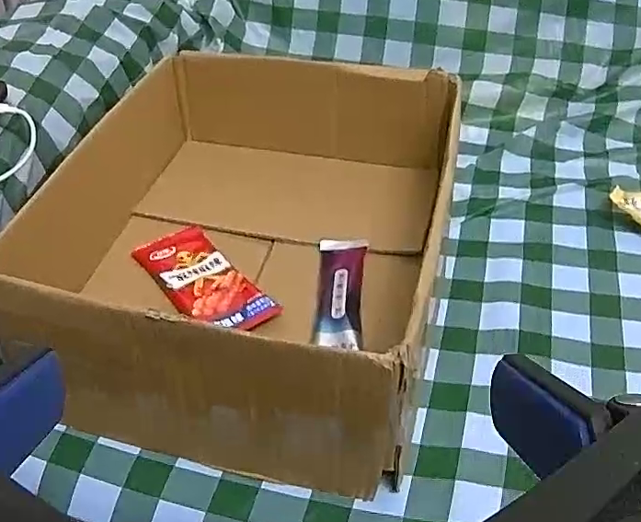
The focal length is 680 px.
**Give me the depth of the surface at x=623, y=335. Use a full sentence.**
The camera is separated from the surface at x=623, y=335 by 513 millimetres.

**For this image, is the surface at x=524, y=329 less than 420 millimetres away from the camera? Answer yes or no.**
no

**For the log: distance between the surface at x=440, y=466 and the surface at x=382, y=384? Use a full sentence.**
Taking depth into account, the surface at x=440, y=466 and the surface at x=382, y=384 are 117 millimetres apart.

**What's the range from the camera to the surface at x=382, y=384? Use a full sentence.**
The camera sees the surface at x=382, y=384 at a depth of 355 millimetres.

**Need to know if the surface at x=437, y=295 is further from the camera than the surface at x=441, y=480. Answer yes or no.**
yes

**What's the camera's distance to the surface at x=440, y=466? Use a full sentence.**
From where the picture was taken, the surface at x=440, y=466 is about 436 millimetres away.

**Estimate the distance from the camera to the surface at x=291, y=475. Use a full sentence.**
Seen from the camera, the surface at x=291, y=475 lies at a depth of 426 millimetres.

**If you measured straight from the surface at x=524, y=329 to the surface at x=623, y=335 with a ruler, what would you get? Use a full sentence.**
The surface at x=524, y=329 and the surface at x=623, y=335 are 82 millimetres apart.

